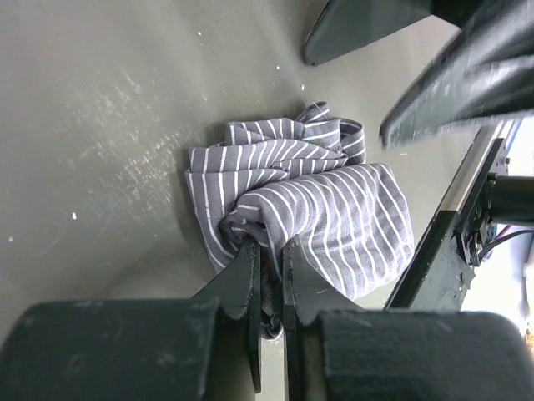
Q1. What depth does the camera see the striped cloth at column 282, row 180 at?
A1. 15.0 centimeters.

Q2. Quick one: lateral offset from the jaws to the striped cloth?
A2. Right: 0.4 centimeters.

